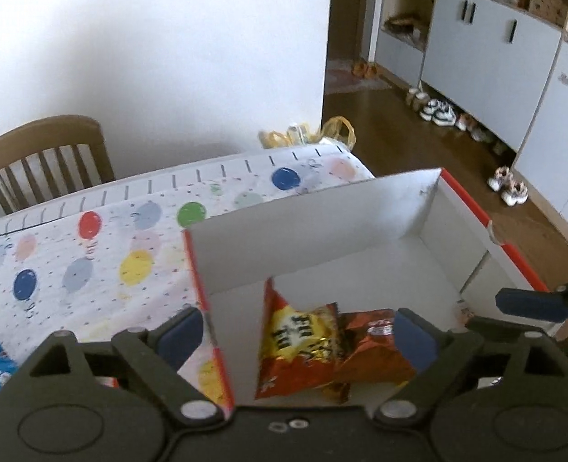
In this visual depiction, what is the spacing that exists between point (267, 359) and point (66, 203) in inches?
16.26

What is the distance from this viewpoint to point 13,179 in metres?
0.655

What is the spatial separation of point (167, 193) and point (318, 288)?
0.254 meters

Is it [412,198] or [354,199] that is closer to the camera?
[354,199]

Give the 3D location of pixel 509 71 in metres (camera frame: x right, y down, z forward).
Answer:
(1.243, -0.898, 1.422)

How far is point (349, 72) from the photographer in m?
2.597

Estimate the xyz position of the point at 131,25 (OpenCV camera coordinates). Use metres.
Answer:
(-0.461, -0.606, 0.796)

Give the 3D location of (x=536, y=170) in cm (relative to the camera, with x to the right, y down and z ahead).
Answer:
(137.9, -33.8, 145.9)

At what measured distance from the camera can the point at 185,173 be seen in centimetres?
49.3

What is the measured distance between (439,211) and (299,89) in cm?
95.7

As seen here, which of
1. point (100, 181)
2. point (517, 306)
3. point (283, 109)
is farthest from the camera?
point (283, 109)

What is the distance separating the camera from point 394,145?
6.171 ft

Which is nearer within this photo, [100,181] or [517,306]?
[517,306]

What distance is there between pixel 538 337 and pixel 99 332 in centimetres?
37.6

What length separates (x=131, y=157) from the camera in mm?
1118

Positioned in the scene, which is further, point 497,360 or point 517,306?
point 517,306

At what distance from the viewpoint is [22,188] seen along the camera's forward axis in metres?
0.690

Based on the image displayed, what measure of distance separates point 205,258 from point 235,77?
3.022ft

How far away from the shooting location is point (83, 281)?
36.2 centimetres

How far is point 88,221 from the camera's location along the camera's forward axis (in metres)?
0.426

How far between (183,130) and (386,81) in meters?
2.047

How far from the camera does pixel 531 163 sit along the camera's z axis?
1.485 m

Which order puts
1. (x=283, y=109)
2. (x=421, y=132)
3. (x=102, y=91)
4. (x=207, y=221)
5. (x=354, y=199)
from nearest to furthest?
1. (x=207, y=221)
2. (x=354, y=199)
3. (x=102, y=91)
4. (x=283, y=109)
5. (x=421, y=132)
